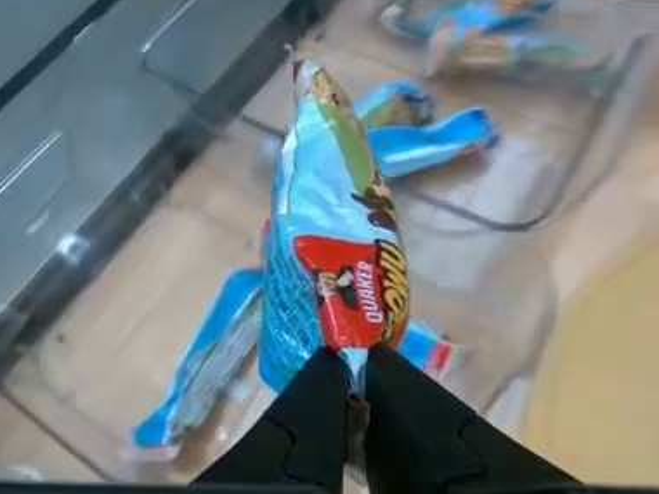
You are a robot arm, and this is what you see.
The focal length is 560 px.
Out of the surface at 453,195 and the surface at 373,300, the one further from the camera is the surface at 453,195.
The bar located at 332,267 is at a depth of 4.5 in.
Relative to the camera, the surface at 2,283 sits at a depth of 12.5 in.
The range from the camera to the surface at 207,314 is 12.2 in.
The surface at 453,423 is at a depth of 2.8 in.
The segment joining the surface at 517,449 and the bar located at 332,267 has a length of 2.3 in.
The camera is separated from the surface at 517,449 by 2.6 in.
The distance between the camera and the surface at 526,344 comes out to 12.7 in.
